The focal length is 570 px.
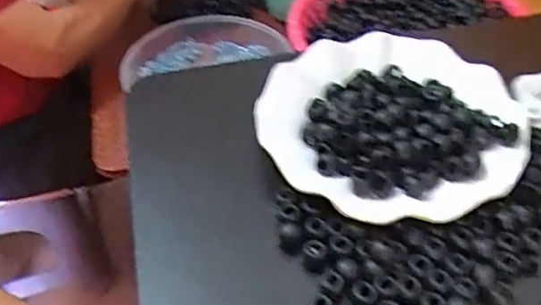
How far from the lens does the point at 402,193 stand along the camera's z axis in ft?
1.192

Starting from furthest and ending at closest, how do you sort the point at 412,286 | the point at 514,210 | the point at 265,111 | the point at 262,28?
the point at 262,28
the point at 265,111
the point at 514,210
the point at 412,286

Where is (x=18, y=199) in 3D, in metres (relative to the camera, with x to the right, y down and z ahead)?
(-0.433, 0.080, 0.995)

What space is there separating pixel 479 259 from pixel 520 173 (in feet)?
0.242

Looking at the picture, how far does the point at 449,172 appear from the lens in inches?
14.53

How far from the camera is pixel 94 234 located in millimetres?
1254

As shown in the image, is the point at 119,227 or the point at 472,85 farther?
the point at 119,227

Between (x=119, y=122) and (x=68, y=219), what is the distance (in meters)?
0.482

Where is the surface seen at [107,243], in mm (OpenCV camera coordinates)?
(-353, 198, 1252)

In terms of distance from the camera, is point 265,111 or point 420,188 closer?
point 420,188

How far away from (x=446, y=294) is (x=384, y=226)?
53 millimetres

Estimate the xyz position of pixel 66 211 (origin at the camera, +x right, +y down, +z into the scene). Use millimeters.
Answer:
(-400, 116, 1135)

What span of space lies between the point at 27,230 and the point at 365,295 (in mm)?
905

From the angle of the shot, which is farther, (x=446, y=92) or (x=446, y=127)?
(x=446, y=92)

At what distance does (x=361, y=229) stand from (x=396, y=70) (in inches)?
5.94

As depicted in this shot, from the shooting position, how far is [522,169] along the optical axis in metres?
0.372

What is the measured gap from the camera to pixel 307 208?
14.23 inches

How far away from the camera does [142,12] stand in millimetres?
958

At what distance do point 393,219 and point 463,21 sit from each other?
0.499 metres

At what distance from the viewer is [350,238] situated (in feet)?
1.130

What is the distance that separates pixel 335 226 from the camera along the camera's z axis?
352mm

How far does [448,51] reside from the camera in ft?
1.500

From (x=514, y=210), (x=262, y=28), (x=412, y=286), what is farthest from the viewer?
(x=262, y=28)
